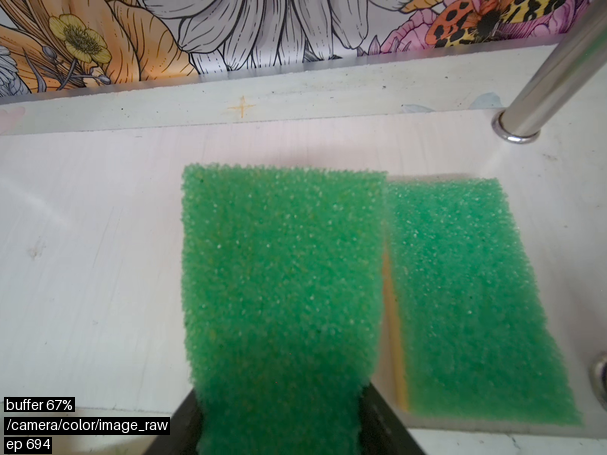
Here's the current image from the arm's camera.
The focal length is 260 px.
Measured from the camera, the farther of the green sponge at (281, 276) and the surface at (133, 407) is the surface at (133, 407).
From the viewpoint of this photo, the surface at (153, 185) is 7.5 in away.
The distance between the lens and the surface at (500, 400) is 4.5 in.
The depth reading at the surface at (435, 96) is 12.4 in.
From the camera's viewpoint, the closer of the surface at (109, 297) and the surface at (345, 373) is the surface at (345, 373).
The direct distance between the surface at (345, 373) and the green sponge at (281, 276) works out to 1.3 in.
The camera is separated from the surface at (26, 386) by 5.1 in.
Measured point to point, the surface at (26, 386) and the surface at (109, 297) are 2.4 in apart.
